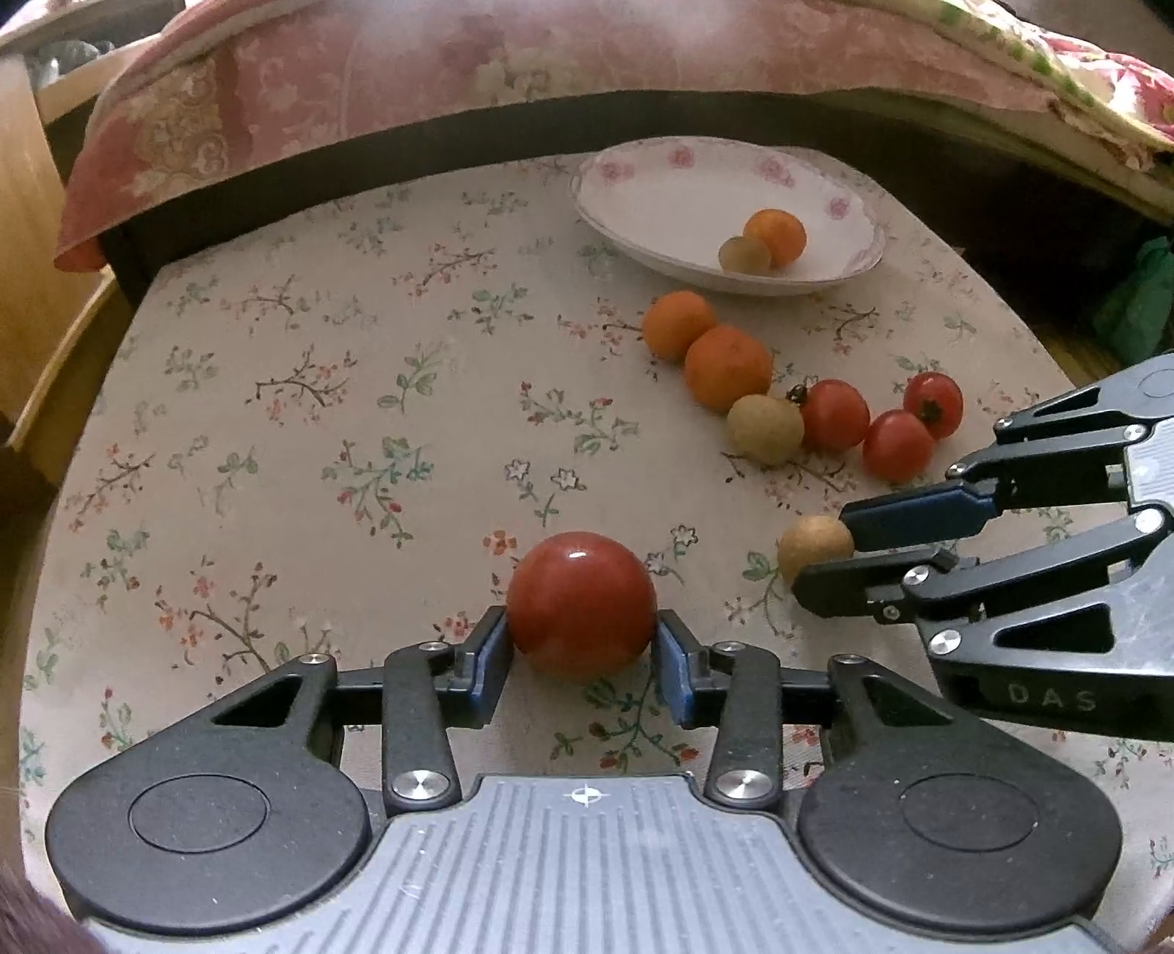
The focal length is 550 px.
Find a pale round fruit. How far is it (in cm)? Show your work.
Location: (765, 430)
Edges: (765, 394), (765, 466)
Span in pixels = 466 - 394 = 72 px
Real span ≈ 2.7 cm
Depth = focal length × real span / span in pixels = 550 × 2.7 / 72 = 20.6 cm
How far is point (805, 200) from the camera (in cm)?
30.4
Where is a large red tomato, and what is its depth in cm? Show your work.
Location: (582, 601)
Edges: (559, 676), (605, 536)
Span in pixels = √((605 - 559)² + (676 - 536)²) = 147 px
Real span ≈ 3.7 cm
Depth = focal length × real span / span in pixels = 550 × 3.7 / 147 = 13.8 cm
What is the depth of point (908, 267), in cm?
29.3
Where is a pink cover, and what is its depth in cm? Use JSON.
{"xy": [456, 66], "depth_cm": 28.6}
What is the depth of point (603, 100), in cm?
33.0
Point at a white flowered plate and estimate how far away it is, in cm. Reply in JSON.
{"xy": [624, 175], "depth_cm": 30.8}
